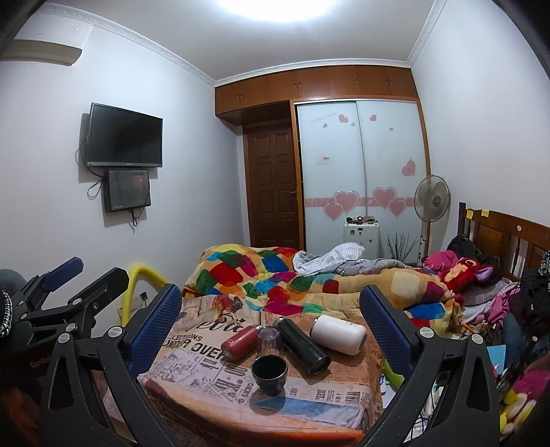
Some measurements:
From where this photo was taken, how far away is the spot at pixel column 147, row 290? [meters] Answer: ~1.50 m
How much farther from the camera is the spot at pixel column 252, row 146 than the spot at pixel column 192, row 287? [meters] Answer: ~2.01 m
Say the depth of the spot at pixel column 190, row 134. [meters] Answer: ~2.06 m
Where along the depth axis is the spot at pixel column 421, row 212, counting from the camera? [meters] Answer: ~1.55 m
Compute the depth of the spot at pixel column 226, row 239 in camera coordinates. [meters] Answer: ~2.86 m
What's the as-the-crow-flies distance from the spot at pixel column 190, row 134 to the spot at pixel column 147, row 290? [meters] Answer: ~1.64 m
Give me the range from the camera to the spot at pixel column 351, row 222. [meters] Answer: ~2.01 m
